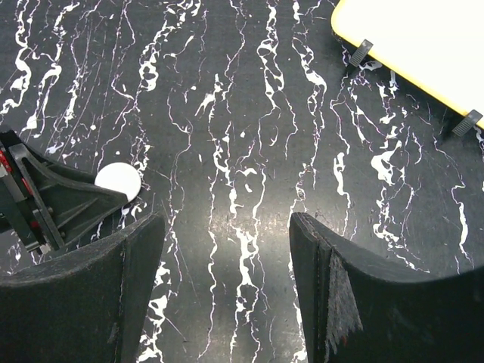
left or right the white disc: left
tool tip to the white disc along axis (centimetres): 13.7
